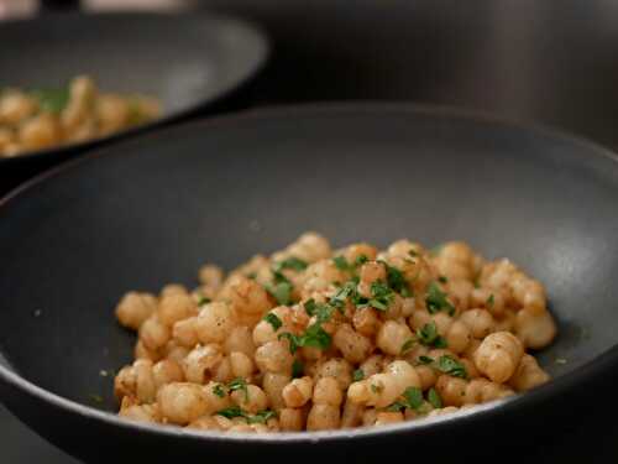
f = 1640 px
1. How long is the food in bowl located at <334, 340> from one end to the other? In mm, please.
145 millimetres
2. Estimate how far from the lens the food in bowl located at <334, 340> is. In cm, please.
52.7 centimetres
